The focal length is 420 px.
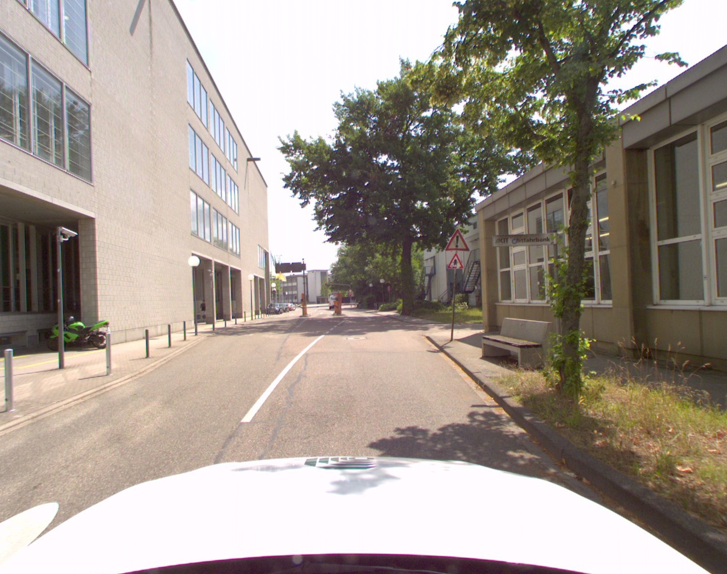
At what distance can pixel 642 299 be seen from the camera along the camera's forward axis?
8985mm

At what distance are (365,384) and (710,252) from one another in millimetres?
6372

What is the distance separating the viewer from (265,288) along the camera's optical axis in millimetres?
58014

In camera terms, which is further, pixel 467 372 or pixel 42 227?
pixel 42 227

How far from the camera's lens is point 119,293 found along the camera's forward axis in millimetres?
16567

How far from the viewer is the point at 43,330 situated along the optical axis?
15.5m

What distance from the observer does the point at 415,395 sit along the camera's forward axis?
662cm

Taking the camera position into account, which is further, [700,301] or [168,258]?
[168,258]

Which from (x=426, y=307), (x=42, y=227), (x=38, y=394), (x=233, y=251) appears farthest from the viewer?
(x=233, y=251)

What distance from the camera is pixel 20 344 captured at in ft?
47.7

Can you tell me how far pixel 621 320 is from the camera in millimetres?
9241

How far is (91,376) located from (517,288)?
13.2 metres

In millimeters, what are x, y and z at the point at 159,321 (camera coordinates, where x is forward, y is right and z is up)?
(20576, -10267, -1718)

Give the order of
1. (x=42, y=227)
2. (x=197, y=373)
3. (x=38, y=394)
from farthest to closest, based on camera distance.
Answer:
(x=42, y=227), (x=197, y=373), (x=38, y=394)

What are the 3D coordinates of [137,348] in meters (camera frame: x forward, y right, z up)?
(14.89, -8.31, -2.21)

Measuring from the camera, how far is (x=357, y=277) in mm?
76756

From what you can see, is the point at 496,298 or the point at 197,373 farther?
the point at 496,298

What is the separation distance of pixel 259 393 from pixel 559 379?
4.47 m

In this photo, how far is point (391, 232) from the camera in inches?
1124

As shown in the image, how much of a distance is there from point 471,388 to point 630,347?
4.23 m

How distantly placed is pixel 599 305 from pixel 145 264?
59.5 feet

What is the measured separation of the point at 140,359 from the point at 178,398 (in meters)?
5.96

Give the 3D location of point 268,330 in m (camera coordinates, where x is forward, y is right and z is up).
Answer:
(23.00, -5.32, -2.36)
